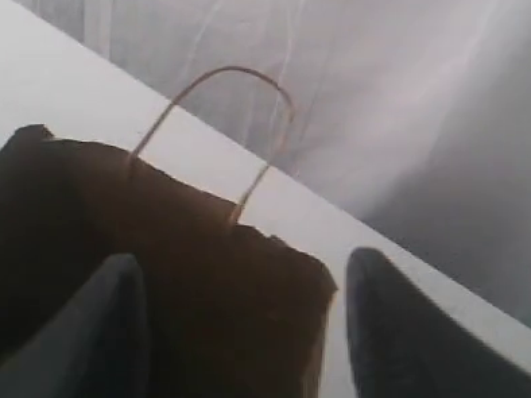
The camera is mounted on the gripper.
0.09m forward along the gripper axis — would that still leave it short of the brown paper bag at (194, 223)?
Yep
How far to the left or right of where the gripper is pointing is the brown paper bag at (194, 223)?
0.020m left
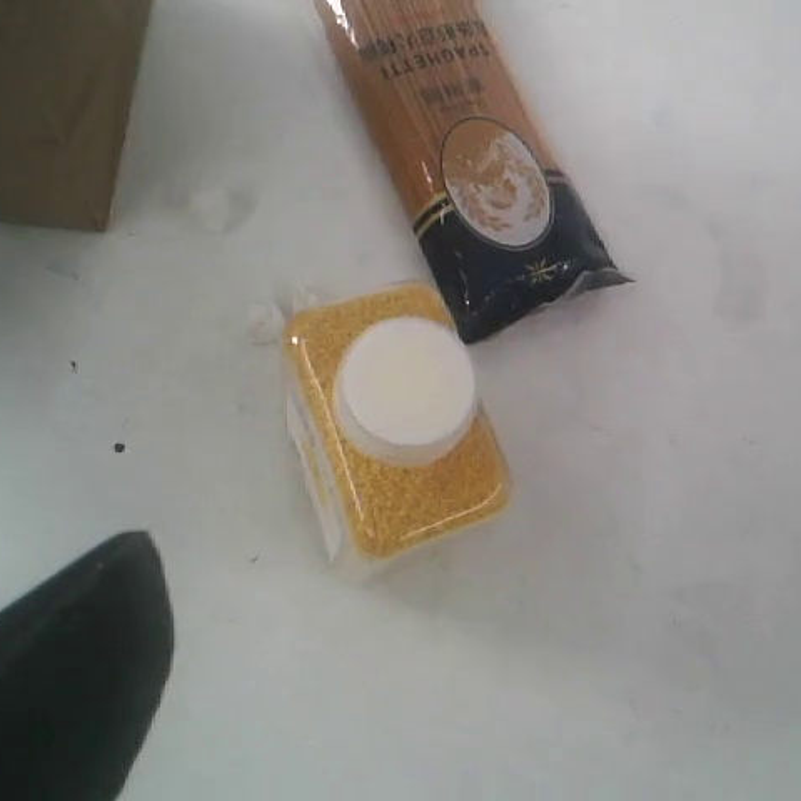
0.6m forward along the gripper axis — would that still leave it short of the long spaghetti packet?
Nope
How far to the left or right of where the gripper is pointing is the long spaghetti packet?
0.013m left
